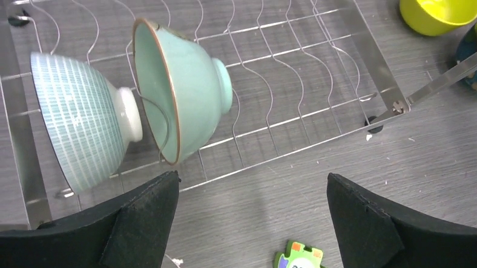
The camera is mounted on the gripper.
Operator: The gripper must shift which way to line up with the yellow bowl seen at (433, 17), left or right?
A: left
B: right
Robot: B
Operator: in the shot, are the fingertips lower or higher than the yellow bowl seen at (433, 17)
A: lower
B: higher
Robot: A
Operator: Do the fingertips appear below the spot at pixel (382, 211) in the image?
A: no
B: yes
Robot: A
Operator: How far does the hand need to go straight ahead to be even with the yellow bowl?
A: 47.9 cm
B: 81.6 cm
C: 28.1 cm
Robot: C
